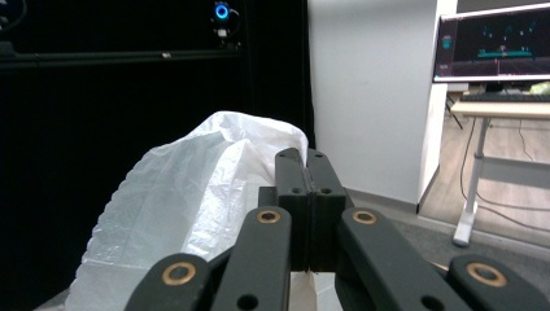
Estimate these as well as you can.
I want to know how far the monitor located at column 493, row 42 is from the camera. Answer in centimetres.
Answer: 140.1
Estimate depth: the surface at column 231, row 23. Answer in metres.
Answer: 1.428
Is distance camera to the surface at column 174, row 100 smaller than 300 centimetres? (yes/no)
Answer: yes
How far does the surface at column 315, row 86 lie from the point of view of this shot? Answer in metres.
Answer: 1.902
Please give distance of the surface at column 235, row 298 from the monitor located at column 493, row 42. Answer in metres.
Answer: 1.844
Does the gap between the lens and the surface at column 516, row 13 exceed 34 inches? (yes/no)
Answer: yes
